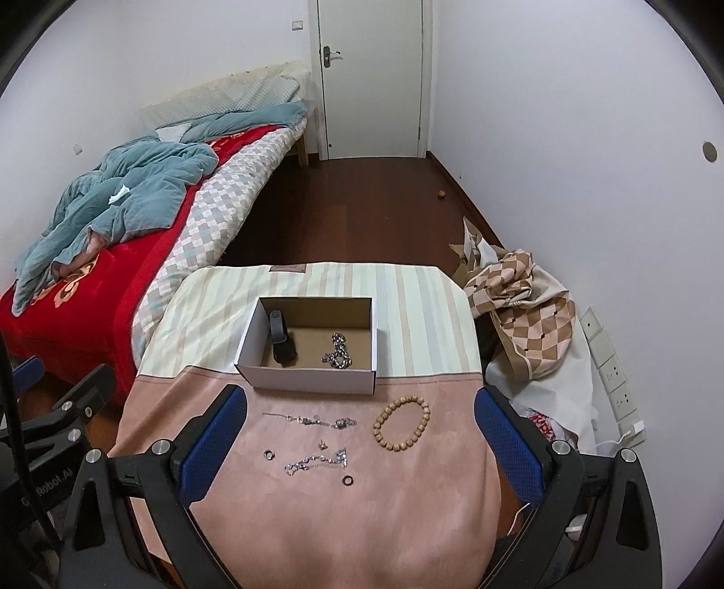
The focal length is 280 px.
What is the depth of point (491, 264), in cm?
83.4
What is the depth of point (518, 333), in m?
0.73
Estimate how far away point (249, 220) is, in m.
1.55
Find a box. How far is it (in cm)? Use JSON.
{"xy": [312, 320], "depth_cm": 44.0}
